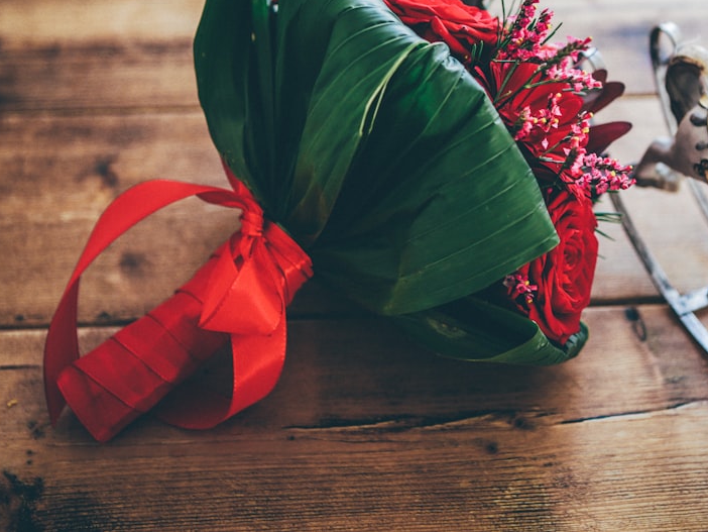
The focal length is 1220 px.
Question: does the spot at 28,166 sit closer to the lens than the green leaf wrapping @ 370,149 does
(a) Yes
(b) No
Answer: (b) No

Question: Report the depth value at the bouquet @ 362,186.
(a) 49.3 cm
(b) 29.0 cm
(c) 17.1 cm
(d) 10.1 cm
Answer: (a) 49.3 cm

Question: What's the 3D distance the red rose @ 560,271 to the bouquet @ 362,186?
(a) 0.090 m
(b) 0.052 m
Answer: (a) 0.090 m

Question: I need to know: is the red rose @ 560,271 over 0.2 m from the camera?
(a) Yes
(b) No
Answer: (a) Yes

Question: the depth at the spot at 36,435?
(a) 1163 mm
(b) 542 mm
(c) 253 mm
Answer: (b) 542 mm

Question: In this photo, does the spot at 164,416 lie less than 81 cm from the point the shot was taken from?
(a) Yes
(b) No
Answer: (a) Yes

